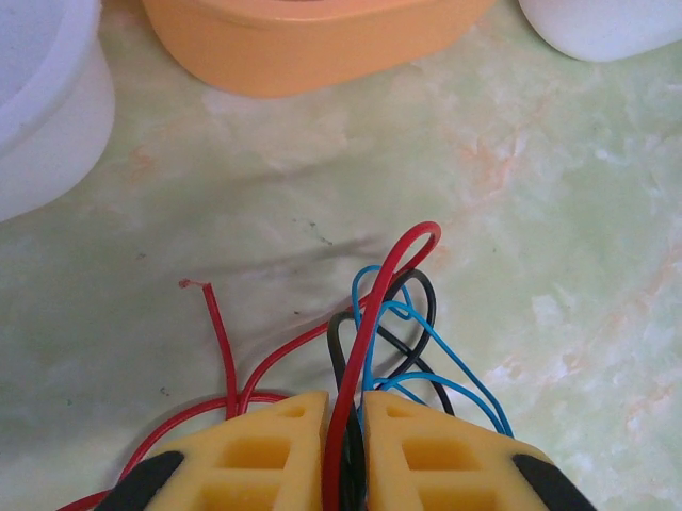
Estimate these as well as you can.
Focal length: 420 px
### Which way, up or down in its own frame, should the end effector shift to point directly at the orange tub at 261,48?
up

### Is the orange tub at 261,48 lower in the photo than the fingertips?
no

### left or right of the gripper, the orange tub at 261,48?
left

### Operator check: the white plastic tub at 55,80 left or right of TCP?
left

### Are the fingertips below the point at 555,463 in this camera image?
no

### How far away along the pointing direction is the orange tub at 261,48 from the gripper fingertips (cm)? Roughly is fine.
approx. 6 centimetres

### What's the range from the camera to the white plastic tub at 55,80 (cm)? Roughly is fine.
approx. 9 centimetres

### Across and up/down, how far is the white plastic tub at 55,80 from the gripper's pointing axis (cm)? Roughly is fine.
6 centimetres to the left, 6 centimetres up

